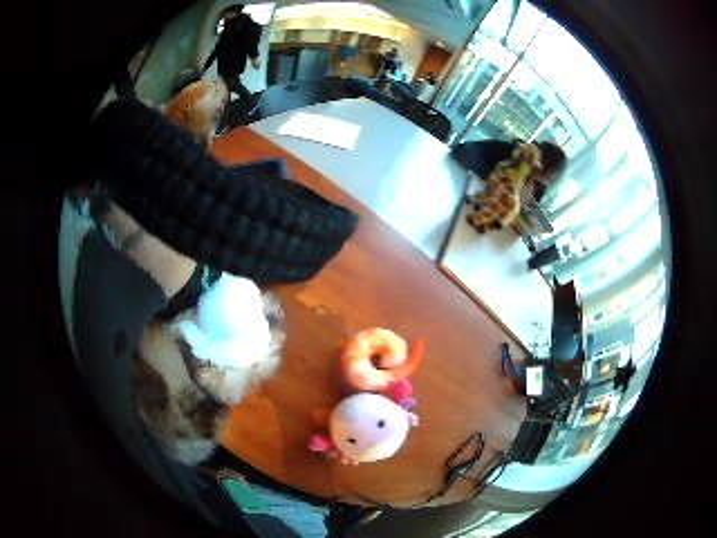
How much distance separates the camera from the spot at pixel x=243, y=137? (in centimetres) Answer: Looks like 41.4 cm.
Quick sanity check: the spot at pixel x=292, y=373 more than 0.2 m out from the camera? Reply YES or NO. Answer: YES
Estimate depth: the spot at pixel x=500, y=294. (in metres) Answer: It's about 0.443 m away.
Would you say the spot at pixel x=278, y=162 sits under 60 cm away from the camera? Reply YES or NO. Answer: YES
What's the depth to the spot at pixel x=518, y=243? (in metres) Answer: Estimated at 0.607 m.
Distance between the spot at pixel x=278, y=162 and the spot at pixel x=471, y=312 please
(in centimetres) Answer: My estimate is 59.1 cm.
